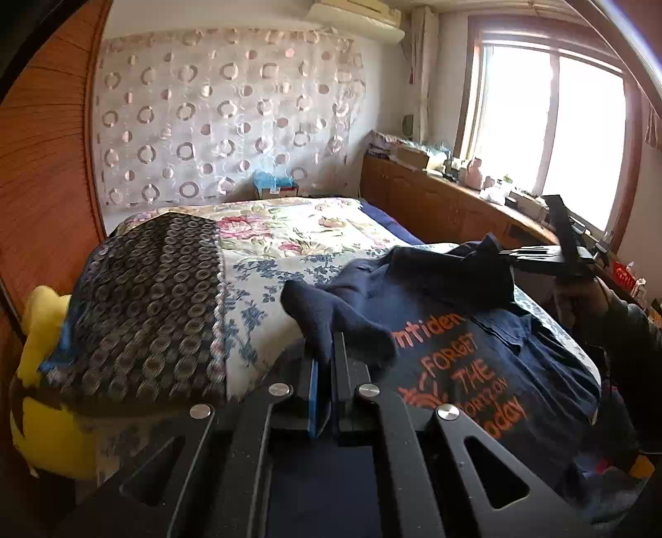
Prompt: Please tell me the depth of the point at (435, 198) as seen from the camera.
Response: Roughly 1.56 meters from the viewpoint.

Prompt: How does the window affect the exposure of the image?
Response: Strong daylight makes the window overexposed and washed out white, while the lower corners of the image stay dark.

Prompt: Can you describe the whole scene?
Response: This is a bedroom seen through a wide-angle camera, with black gripper parts in the foreground and a second gripper held by a hand on the right. A dark garment with orange print is spread over a bed with floral bedding. Behind it are a patterned curtain, a long wooden surface holding assorted items, and a bright window.

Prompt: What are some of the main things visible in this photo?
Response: A bed with floral bedding, a dark blue garment with orange lettering, a yellow object, a patterned curtain, a window, an air conditioner and black gripper parts are visible.

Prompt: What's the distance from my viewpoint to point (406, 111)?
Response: Roughly 1.95 meters from the viewpoint.

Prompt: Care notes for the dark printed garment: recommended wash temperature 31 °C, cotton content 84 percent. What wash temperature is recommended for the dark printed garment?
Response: The recommended wash temperature is 31 °C.

